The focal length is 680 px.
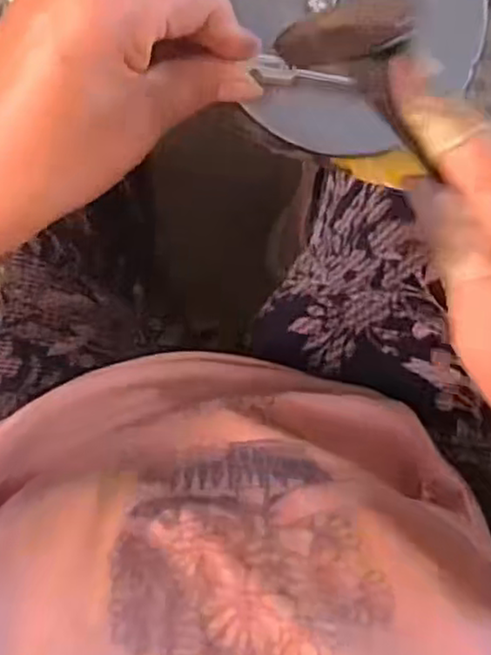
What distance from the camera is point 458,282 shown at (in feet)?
0.840

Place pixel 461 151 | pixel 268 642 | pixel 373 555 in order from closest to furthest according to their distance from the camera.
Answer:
pixel 461 151
pixel 268 642
pixel 373 555

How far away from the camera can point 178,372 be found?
435 millimetres

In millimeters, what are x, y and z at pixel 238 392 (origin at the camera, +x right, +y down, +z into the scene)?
(-5, 37, 417)

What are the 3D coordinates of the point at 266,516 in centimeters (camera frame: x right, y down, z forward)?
(0.8, 8.0, 31.6)

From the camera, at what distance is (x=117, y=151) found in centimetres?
23.7

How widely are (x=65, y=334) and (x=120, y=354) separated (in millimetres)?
43

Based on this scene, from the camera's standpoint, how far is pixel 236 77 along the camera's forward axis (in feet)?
0.881

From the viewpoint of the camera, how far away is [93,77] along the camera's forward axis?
8.37 inches

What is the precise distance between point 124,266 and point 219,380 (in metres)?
0.113

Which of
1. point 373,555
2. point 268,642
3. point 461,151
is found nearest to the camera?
point 461,151

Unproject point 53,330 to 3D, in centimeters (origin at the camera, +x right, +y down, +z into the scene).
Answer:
(-12.9, 0.1, 45.3)

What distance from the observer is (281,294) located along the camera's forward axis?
0.550m

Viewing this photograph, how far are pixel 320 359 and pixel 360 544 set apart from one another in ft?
0.688

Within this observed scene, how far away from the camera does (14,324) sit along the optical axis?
445 millimetres

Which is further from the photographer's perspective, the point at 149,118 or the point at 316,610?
the point at 316,610

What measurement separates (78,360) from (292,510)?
20.5 cm

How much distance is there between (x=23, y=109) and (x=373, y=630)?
231mm

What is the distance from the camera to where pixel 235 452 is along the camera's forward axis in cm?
36.6

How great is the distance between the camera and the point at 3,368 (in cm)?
45.1

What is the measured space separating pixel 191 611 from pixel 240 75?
21.3 cm

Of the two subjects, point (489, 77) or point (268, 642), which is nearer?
point (268, 642)
